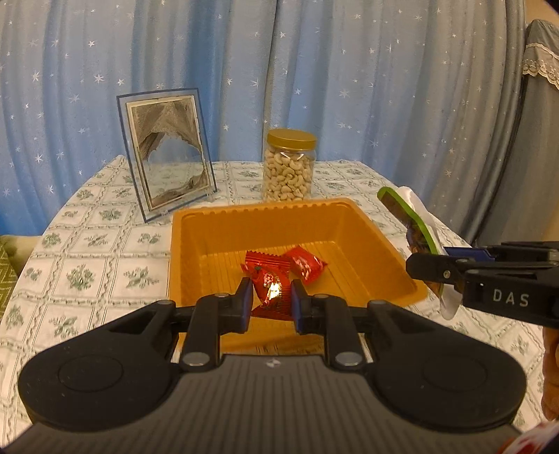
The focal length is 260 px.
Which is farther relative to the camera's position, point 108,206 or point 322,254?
point 108,206

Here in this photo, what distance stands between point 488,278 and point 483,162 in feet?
4.35

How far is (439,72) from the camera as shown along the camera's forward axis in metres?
0.69

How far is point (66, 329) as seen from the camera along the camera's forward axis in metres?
0.22

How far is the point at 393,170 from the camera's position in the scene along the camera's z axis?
0.97m

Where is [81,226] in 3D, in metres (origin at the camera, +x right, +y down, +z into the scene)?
(-0.357, 0.010, 0.393)

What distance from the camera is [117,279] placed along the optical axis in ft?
1.01

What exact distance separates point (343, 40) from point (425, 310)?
0.74 m

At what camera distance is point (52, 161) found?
0.59 meters

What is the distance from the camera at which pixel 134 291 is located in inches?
11.73

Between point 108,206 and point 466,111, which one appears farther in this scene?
point 466,111

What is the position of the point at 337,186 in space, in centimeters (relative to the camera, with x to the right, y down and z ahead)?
(15.7, -8.4, 61.9)

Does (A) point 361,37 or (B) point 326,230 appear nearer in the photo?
(B) point 326,230

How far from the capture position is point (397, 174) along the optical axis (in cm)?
98.0

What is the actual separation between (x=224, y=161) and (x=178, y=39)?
1.246 ft

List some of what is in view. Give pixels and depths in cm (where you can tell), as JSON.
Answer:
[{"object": "orange tray", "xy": [227, 230], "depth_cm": 36.8}, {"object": "red candy packet", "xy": [270, 290]}, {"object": "green-edged white pouch", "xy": [407, 213], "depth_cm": 16.8}]

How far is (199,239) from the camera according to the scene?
0.36 meters

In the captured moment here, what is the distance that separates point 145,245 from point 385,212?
0.47 m
